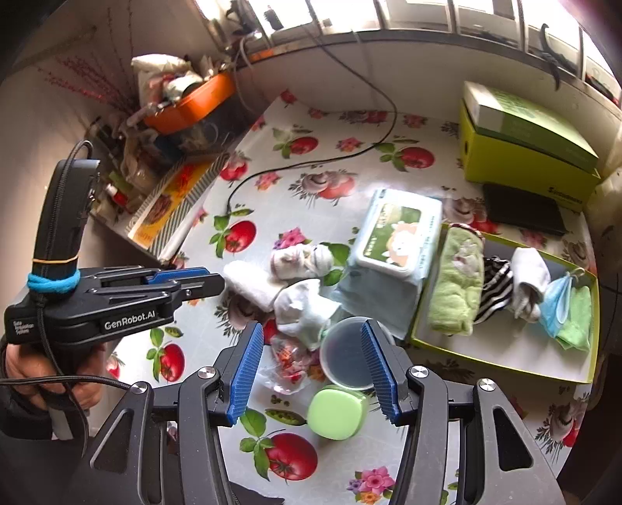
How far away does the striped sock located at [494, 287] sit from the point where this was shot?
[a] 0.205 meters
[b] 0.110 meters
a
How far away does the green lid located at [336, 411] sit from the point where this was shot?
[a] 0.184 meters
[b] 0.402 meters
a
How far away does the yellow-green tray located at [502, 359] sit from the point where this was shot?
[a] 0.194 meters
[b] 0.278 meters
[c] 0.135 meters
a
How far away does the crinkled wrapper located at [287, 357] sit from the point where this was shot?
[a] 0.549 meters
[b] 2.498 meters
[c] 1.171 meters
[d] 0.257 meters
d
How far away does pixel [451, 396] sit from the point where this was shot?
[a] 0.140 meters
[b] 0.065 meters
b
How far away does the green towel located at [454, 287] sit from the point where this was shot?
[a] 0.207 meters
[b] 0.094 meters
a
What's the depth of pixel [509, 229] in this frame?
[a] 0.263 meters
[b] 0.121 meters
a
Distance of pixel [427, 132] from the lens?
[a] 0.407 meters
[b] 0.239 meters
a
